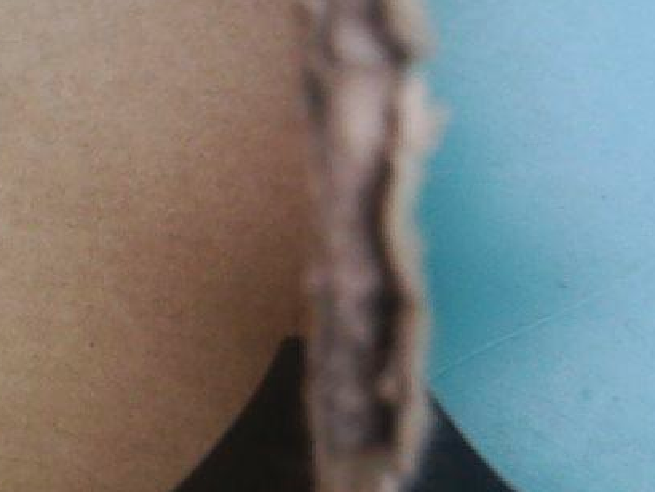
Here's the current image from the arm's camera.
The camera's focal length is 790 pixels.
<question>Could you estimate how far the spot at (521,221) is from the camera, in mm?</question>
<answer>186mm.</answer>
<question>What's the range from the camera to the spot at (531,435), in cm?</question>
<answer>19.5cm.</answer>
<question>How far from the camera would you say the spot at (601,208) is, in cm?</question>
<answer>18.4cm.</answer>
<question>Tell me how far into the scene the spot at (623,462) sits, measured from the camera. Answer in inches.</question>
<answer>7.6in.</answer>
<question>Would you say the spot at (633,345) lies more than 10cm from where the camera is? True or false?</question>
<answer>True.</answer>
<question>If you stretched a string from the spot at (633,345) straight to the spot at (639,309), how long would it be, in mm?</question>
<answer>9mm.</answer>
